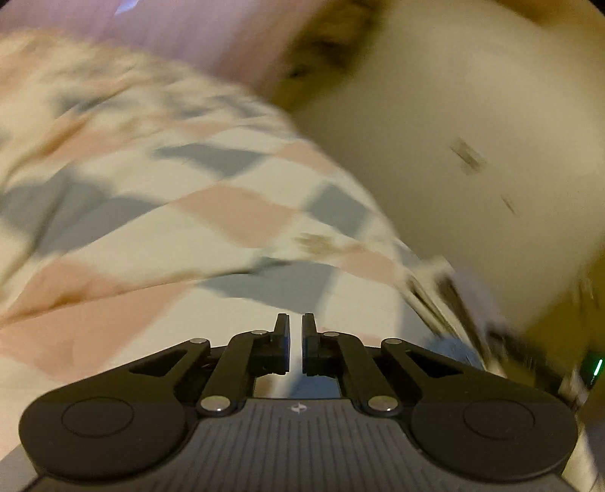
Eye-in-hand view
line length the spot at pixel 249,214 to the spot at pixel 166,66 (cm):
82
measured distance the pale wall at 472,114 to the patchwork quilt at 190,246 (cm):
164
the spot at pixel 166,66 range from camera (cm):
75
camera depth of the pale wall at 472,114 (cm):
122
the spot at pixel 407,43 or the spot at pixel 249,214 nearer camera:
spot at pixel 249,214
